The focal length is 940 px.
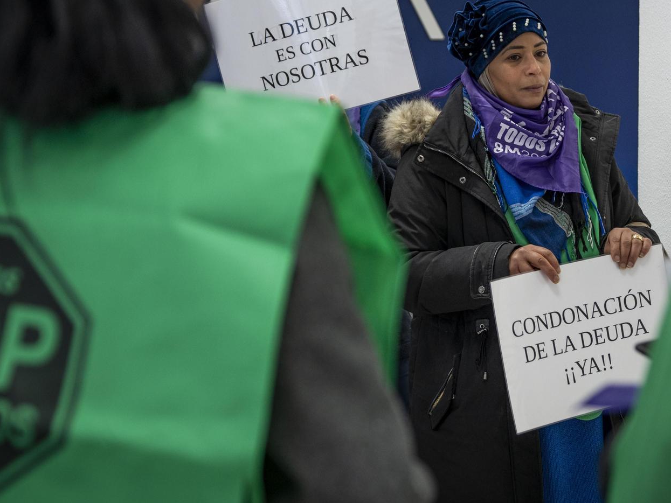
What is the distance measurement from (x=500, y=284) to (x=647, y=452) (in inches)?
56.0

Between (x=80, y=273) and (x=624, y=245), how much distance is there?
1.90 m

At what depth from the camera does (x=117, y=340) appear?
920mm

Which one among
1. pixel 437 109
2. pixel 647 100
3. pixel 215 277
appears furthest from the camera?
pixel 647 100

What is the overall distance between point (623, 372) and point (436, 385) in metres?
0.51

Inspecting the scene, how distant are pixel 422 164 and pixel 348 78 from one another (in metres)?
0.41

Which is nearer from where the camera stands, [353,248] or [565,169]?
[353,248]

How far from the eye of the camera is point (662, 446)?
999mm

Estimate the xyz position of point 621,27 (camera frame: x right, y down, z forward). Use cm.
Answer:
(141, -110, 452)

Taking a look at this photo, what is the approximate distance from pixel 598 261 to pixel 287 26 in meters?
1.20

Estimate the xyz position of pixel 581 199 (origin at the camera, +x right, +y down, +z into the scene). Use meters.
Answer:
(0.71, -0.15, 2.69)

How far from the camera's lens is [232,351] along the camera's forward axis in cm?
91

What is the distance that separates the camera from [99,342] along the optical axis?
92 cm

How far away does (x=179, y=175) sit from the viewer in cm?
94

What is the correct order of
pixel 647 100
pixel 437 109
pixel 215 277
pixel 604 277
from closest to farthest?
pixel 215 277
pixel 604 277
pixel 437 109
pixel 647 100

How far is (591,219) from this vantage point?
2.67m

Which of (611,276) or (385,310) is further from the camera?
(611,276)

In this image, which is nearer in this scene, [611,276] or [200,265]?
[200,265]

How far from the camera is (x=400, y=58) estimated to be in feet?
9.55

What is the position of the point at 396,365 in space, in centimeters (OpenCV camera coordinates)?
(19, 36, 294)

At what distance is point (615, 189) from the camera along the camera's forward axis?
2816 mm

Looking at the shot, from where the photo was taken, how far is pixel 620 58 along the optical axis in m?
4.53

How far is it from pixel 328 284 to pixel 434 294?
166 centimetres
